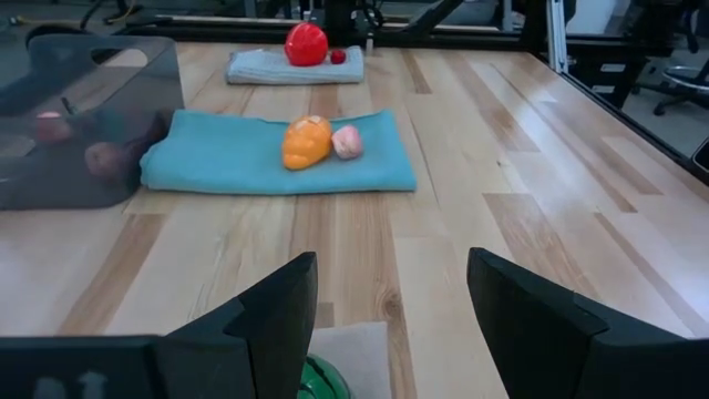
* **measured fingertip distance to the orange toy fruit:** 0.24 meters
